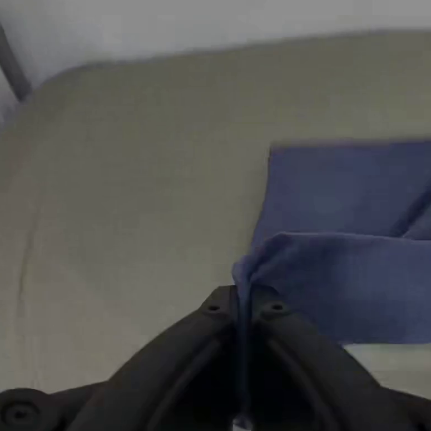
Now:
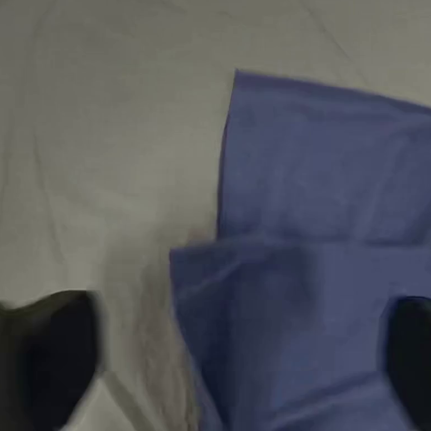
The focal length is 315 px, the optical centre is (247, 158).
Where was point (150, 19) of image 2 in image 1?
[138, 255]
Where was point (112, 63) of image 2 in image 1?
[103, 346]
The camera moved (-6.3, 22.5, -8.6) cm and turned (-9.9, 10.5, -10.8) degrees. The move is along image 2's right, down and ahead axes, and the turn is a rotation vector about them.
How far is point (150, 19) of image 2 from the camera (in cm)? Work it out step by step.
In image 1: (138, 255)
Lens distortion: too large to triangulate
Depth by eye ≈ 41.3 cm
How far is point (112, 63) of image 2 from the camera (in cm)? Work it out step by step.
In image 1: (103, 346)
Lens distortion: too large to triangulate
Depth by eye ≈ 34.3 cm
